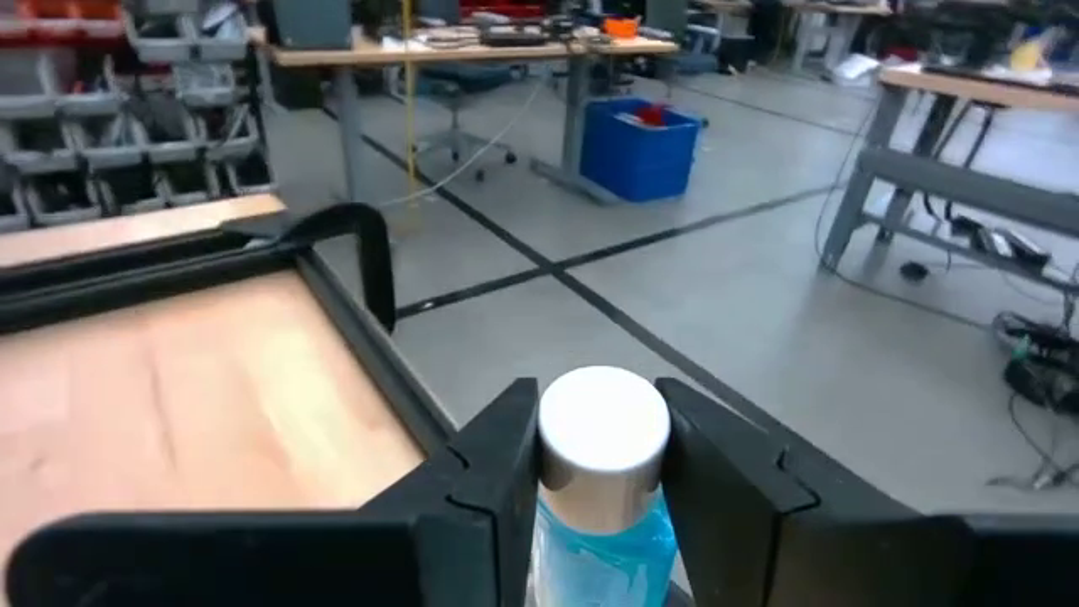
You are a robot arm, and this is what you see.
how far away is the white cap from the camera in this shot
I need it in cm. The depth at the white cap is 9.0 cm.
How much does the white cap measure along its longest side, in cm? The estimate for the length of the white cap is 2.8 cm.
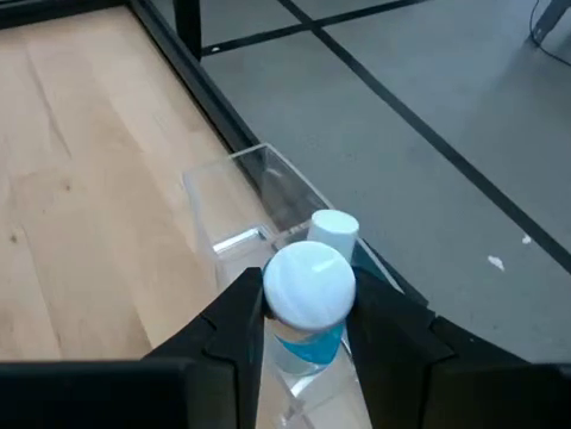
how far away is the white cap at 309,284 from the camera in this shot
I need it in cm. The depth at the white cap at 309,284 is 9.1 cm.
